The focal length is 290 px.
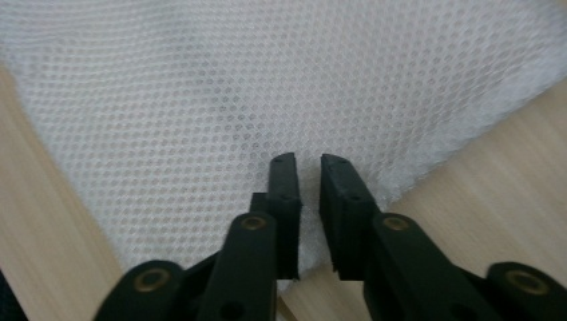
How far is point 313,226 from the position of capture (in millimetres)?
102

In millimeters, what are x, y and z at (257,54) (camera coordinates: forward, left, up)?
(132, 12, 48)

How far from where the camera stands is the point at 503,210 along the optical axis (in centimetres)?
11.3

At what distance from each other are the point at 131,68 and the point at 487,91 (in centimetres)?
15.0

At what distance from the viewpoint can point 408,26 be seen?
120 millimetres

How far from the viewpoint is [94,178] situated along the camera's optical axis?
0.133 metres

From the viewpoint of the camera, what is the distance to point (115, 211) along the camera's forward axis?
0.427ft

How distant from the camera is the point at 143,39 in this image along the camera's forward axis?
14.1 centimetres

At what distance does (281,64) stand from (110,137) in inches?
3.42

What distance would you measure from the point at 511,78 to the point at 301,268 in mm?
100

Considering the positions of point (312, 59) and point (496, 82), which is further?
point (312, 59)

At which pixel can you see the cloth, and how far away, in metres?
[202, 100], 0.132 metres

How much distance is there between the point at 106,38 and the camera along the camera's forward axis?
0.142 metres

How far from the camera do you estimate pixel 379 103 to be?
0.343 feet

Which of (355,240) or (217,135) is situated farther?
(217,135)

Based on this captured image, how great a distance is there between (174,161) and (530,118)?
0.474 feet

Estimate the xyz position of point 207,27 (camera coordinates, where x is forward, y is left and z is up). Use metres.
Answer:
(0.136, 0.035, 0.062)

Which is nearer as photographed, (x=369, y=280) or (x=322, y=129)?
(x=369, y=280)
